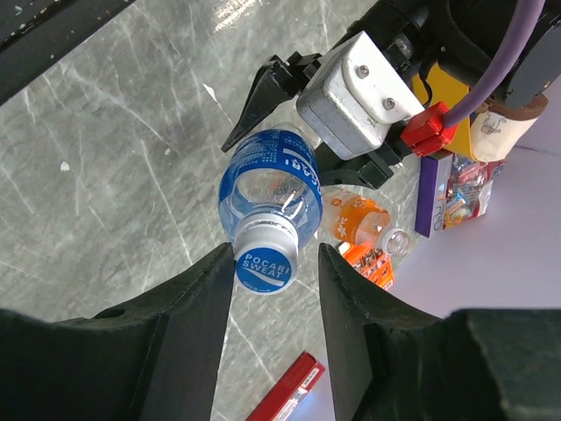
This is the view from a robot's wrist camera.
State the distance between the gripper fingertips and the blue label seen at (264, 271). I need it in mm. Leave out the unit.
10

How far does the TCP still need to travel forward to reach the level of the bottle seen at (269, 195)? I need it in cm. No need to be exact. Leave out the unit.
4

